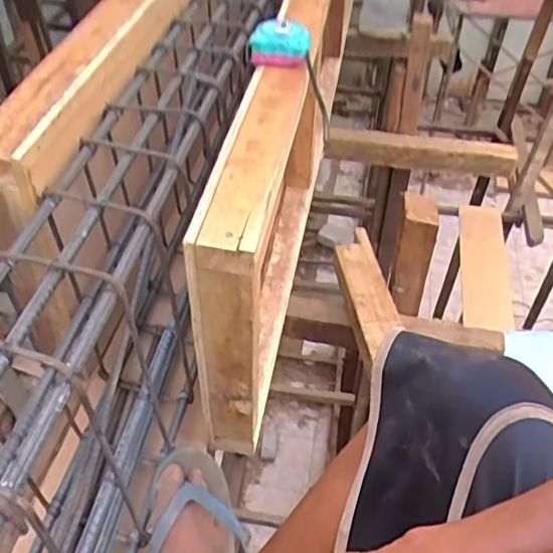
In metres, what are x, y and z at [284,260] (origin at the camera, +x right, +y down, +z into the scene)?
(0.014, -0.028, 1.058)

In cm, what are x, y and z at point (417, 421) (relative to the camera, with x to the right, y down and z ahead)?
(11.4, 11.7, 47.5)

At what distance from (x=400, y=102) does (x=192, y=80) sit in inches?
29.27

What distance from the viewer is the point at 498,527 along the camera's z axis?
1.157ft

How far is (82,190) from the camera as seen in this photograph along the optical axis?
0.773 metres

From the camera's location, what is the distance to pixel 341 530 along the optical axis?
0.501m

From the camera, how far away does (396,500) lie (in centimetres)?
48.5

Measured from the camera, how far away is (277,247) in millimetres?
1063

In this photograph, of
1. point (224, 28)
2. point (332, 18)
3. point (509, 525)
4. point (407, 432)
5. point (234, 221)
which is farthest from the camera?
point (332, 18)

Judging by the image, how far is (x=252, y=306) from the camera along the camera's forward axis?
0.607 m

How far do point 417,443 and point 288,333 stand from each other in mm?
577

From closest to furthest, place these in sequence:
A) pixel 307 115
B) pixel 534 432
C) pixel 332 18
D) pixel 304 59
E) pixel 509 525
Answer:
pixel 509 525, pixel 534 432, pixel 304 59, pixel 307 115, pixel 332 18

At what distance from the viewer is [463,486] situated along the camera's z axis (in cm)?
43.1

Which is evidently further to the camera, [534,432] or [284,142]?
[284,142]

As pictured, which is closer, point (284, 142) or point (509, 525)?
point (509, 525)

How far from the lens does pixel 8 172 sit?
635 millimetres

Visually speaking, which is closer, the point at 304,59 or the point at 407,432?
the point at 407,432

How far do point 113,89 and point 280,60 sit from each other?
0.238 metres

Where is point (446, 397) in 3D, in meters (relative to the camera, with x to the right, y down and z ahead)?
(0.134, 0.095, 0.462)

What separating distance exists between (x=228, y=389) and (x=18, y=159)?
351 millimetres

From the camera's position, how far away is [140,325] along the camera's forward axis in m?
0.941

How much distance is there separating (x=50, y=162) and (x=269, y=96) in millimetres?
281

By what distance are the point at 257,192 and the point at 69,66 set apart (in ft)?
1.128
